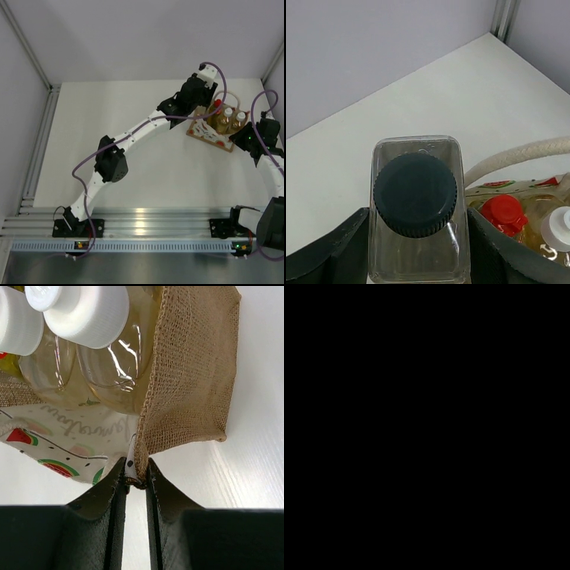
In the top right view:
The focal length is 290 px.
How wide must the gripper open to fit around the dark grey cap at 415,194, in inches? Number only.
1.3
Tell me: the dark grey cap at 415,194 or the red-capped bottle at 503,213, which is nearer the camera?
dark grey cap
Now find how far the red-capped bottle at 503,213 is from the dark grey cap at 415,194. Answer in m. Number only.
0.114
